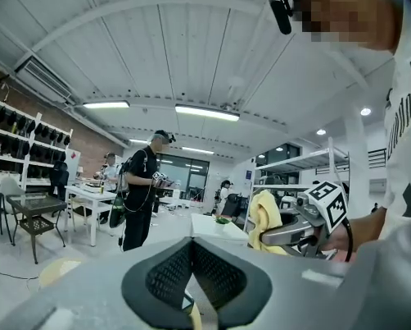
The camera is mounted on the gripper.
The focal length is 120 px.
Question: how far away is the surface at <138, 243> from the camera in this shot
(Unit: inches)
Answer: 43.3in.

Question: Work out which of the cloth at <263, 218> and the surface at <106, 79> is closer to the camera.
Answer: The cloth at <263, 218>.

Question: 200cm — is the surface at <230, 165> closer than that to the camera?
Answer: No.

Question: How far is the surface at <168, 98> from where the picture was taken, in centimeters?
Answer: 256.1cm.

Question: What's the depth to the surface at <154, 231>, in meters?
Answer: 2.421m.

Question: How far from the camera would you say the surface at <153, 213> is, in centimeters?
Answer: 352.5cm.

